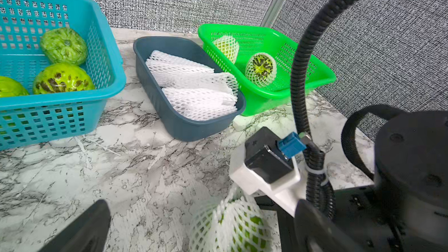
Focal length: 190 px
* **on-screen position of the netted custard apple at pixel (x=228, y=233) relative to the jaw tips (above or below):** below
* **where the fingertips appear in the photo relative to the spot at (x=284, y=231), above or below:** above
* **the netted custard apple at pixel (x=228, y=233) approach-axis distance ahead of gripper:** 4.6 cm
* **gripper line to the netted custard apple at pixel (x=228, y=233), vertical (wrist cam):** down 10.0 cm
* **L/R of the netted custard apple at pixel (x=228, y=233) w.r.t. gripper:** right
